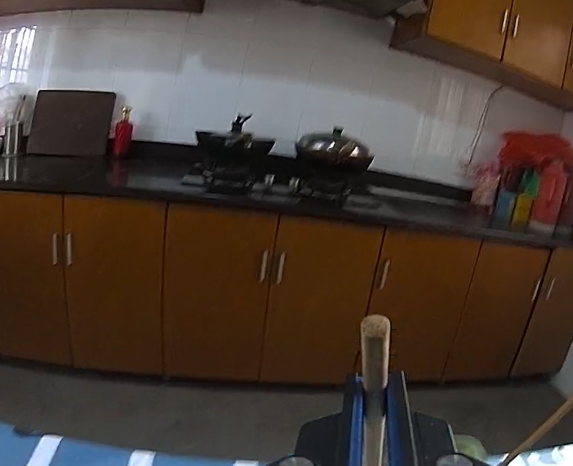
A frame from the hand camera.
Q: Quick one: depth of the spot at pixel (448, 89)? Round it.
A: The range from the camera to the spot at pixel (448, 89) is 1.9 m.
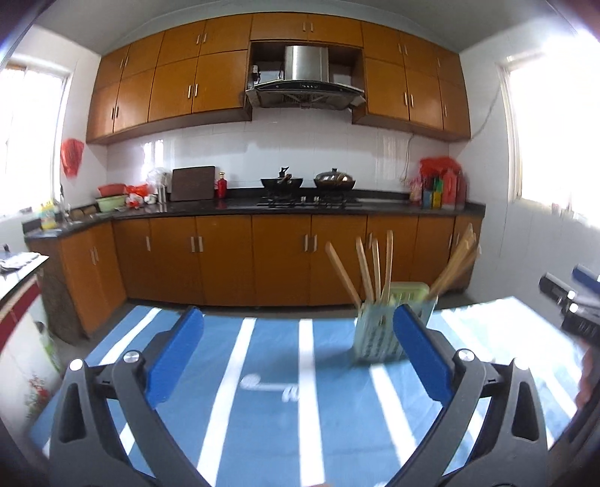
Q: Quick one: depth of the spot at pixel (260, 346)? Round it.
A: The range from the camera to the spot at pixel (260, 346) is 0.4 m.
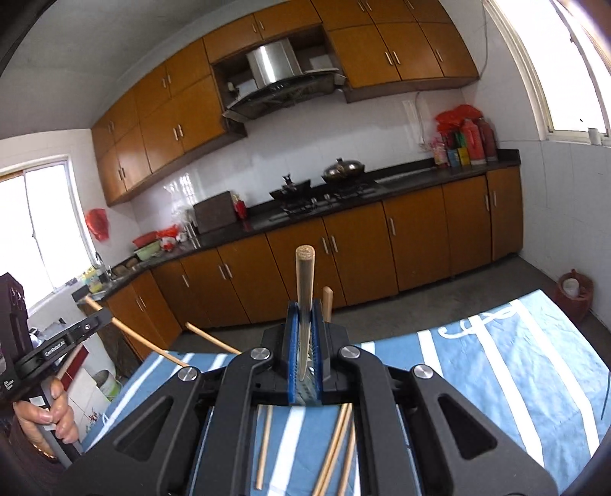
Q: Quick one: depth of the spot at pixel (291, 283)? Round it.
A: The range from the camera to the spot at pixel (291, 283) is 1.6 m.
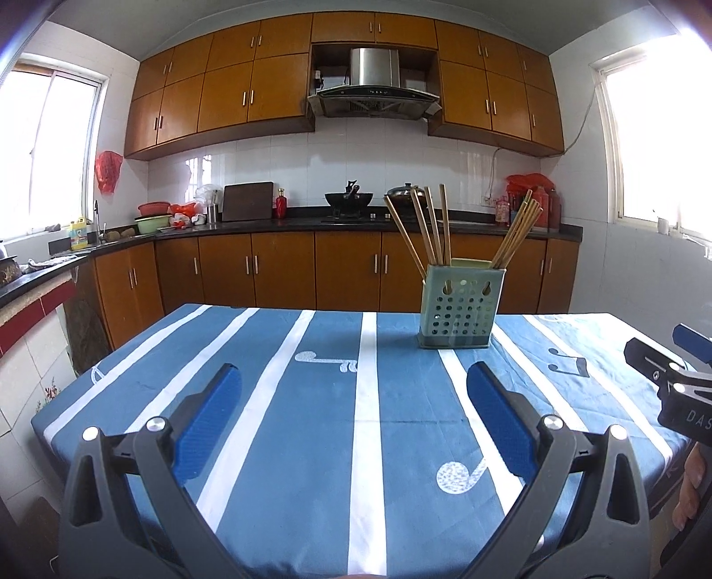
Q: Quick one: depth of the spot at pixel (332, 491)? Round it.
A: The range from the camera to the spot at pixel (332, 491) is 0.2 m.
